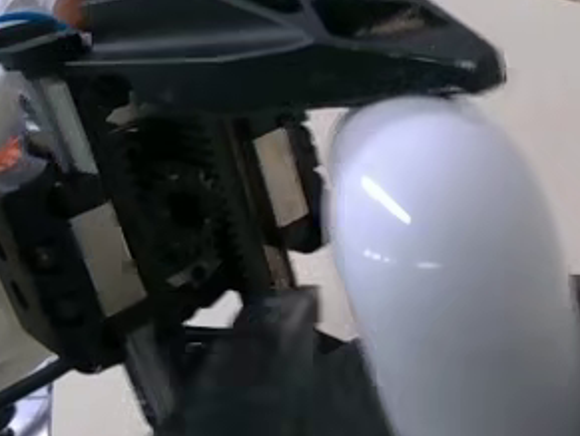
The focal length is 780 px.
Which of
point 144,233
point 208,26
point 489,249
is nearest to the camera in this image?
point 489,249

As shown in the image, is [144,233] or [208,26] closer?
[208,26]

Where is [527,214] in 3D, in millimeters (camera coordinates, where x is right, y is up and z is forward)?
(22, 0, 70)

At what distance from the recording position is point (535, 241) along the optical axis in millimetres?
69

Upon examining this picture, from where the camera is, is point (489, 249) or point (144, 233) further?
point (144, 233)

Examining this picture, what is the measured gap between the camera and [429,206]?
0.070 metres

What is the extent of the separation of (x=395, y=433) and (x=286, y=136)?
0.296 feet

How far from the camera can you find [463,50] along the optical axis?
0.085 meters

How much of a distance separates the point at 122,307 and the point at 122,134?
33mm

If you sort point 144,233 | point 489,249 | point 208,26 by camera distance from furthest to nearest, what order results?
point 144,233
point 208,26
point 489,249

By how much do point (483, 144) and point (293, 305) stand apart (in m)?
0.024

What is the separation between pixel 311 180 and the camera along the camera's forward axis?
166 millimetres

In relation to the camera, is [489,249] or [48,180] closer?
[489,249]

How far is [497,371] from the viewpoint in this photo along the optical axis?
0.068m

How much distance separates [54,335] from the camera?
151mm

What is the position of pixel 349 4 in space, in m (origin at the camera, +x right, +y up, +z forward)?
(0.008, 0.028, 0.103)

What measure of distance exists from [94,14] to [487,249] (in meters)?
0.091

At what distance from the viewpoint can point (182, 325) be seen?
159 mm

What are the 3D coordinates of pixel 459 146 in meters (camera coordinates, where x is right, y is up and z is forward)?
(0.016, 0.007, 0.073)

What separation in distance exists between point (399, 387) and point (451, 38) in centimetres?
4.1

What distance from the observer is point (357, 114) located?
0.087 metres

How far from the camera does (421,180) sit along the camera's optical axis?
71 mm
